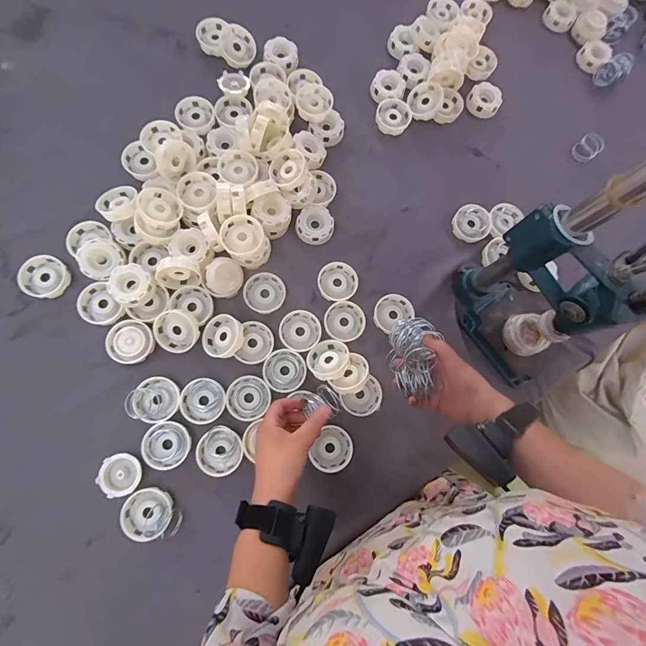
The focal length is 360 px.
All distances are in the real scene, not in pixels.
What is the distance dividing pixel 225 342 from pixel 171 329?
90 mm

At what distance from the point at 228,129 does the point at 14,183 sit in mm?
389

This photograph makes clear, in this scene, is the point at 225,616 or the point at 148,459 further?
the point at 148,459

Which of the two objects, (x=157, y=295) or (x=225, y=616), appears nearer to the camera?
(x=225, y=616)

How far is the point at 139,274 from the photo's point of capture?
56.1cm

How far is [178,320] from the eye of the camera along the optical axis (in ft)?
1.805

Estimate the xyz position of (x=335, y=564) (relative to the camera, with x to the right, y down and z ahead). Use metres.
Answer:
(0.016, 0.304, 0.448)

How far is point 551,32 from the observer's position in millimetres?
759

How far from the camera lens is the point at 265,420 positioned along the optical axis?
1.378 feet

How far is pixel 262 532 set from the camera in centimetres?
33.9

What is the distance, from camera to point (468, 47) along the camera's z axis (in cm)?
68.6

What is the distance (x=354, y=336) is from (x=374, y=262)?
0.450 ft

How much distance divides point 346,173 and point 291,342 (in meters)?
0.330

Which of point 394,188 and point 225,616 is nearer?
point 225,616

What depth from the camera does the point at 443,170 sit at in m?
0.687

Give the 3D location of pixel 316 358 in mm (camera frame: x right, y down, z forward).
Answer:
(-10, 57, 576)

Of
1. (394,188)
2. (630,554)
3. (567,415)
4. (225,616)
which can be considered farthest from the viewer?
(567,415)

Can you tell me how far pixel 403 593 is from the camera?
225mm

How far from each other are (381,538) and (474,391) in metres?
0.207

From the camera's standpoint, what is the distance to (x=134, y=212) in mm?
573

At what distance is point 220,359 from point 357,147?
1.529ft

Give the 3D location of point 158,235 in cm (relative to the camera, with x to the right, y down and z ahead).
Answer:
(-26.3, -14.1, 57.2)

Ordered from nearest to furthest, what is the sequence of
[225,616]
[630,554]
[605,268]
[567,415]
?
[630,554], [225,616], [605,268], [567,415]
